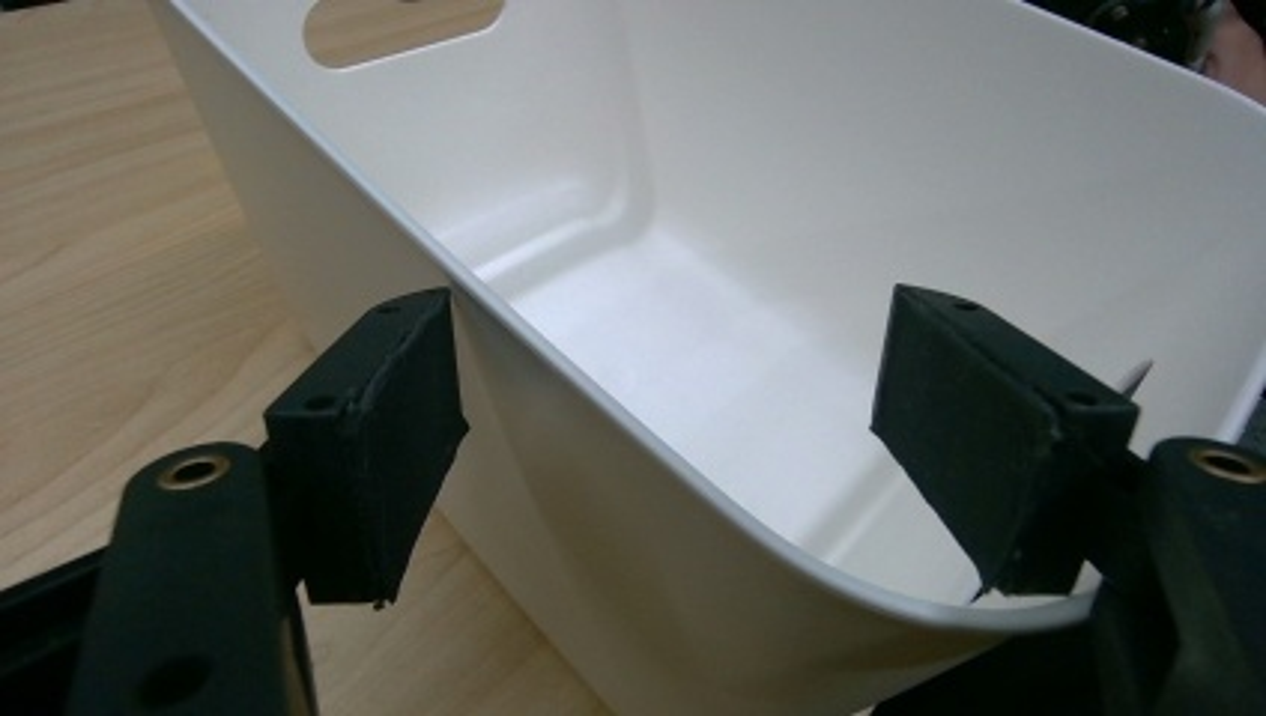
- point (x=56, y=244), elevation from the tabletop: 0 mm
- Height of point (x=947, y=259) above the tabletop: 67 mm
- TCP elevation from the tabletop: 135 mm
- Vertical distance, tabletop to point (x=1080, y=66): 135 mm
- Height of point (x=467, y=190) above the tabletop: 39 mm
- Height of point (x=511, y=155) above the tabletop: 46 mm
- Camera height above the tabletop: 213 mm
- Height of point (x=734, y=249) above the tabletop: 25 mm
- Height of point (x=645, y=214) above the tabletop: 21 mm
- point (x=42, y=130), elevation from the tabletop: 0 mm
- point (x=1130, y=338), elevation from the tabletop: 83 mm
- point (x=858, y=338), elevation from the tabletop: 24 mm
